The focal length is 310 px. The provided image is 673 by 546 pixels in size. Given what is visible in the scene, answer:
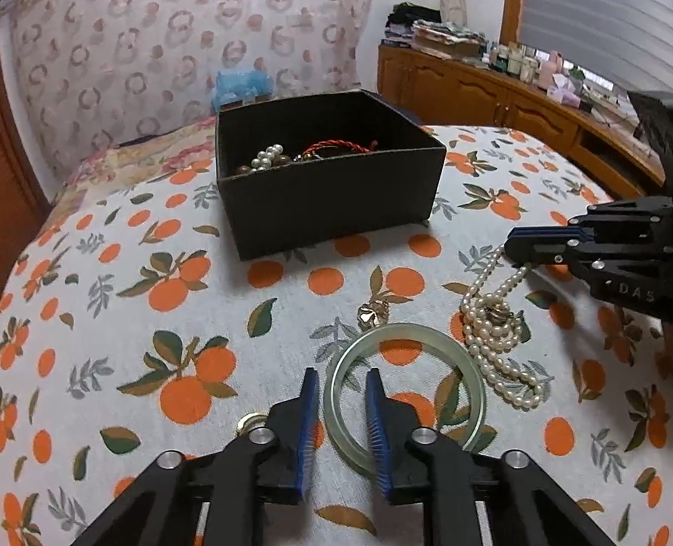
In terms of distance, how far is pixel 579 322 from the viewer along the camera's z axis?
0.482 ft

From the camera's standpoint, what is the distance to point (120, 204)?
0.226 metres

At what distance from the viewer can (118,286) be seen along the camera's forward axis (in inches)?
6.48

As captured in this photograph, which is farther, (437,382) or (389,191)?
(389,191)

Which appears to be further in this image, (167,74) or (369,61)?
(369,61)

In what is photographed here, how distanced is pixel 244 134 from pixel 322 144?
0.219 ft

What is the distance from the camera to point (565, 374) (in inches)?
4.91

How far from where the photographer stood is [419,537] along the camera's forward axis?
8.1cm

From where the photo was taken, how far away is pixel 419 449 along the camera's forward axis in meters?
0.069

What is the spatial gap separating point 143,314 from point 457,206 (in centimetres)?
22.6

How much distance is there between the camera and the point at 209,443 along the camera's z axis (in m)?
0.107

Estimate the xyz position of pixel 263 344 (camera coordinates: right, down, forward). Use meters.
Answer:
(-0.035, 0.034, 0.140)

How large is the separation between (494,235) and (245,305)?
0.171 m

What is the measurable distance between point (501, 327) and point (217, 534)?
0.502ft

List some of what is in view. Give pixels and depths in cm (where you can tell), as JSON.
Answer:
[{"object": "long pearl necklace", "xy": [495, 332]}, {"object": "red cord bracelet", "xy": [338, 147]}, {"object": "gold ring", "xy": [252, 421]}, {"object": "small gold brooch", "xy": [373, 312], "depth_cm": 15.1}, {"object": "black open box", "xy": [328, 188], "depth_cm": 15.7}, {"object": "wooden cabinet", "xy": [517, 103], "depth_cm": 105.0}]

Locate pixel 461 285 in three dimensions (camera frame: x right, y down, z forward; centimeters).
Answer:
(7.1, 0.6, 16.5)

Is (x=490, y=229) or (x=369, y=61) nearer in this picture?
(x=490, y=229)

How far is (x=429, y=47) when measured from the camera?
1394 mm
